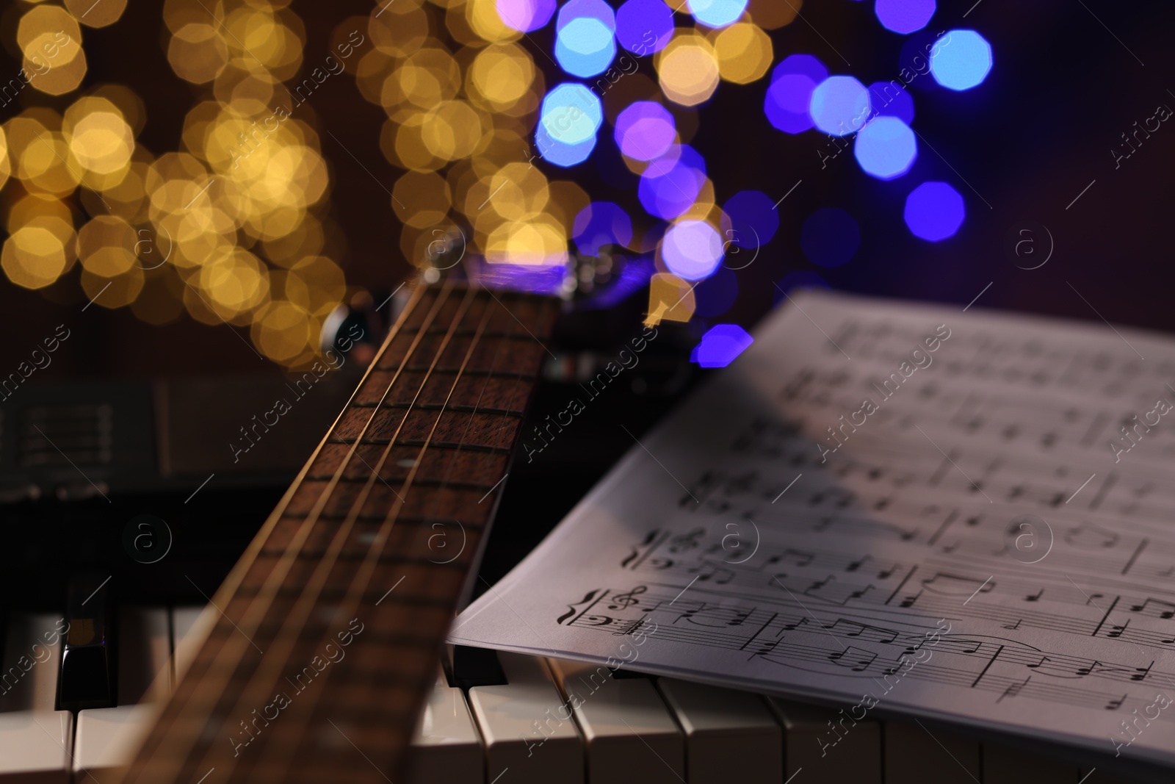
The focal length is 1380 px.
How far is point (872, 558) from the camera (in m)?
0.611
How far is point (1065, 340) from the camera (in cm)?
77.3
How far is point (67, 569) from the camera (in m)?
0.614
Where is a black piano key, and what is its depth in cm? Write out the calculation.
Location: (88, 646)
Edge pixels: (86, 707), (92, 575)
Apparent size = sqrt((92 - 86)**2 + (707 - 575)**2) = 132 px
Physical size ~ 5.5 cm
Depth = focal length * physical size / apparent size = 1380 * 5.5 / 132 = 57.5 cm
